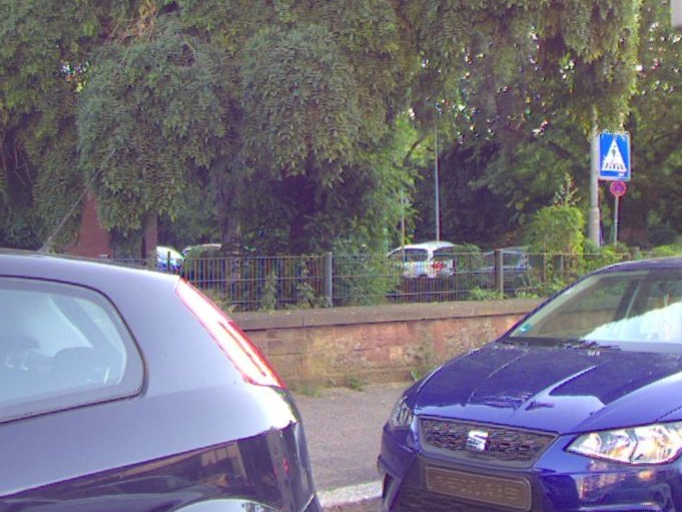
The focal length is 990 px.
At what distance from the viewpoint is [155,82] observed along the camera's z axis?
863cm

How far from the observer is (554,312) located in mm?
5615

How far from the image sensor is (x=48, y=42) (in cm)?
928

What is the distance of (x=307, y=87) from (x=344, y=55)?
71 centimetres

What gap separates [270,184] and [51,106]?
2.87 m

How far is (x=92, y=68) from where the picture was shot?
895 centimetres

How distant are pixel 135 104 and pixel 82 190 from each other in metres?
0.91

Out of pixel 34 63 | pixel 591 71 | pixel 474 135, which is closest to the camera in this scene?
pixel 34 63

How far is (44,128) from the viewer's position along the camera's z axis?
9.41 m

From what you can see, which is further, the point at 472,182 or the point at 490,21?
the point at 472,182

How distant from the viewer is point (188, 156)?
28.9ft

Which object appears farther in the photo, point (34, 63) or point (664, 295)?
point (34, 63)

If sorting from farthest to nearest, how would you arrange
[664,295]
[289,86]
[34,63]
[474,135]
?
1. [474,135]
2. [34,63]
3. [289,86]
4. [664,295]

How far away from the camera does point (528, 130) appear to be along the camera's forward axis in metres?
39.7

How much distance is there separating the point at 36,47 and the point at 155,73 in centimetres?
140

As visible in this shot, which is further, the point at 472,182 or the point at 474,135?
the point at 472,182

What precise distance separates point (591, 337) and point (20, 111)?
20.9 ft

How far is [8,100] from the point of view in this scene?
30.3 ft

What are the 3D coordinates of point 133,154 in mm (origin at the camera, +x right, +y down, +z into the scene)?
(-1874, -881, 8716)

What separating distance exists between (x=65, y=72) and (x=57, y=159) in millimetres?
924

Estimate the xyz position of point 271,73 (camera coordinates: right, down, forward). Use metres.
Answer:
(-0.62, -1.53, 8.60)

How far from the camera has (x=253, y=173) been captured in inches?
434

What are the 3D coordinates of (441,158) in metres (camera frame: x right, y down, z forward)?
(4.04, -3.96, 42.49)
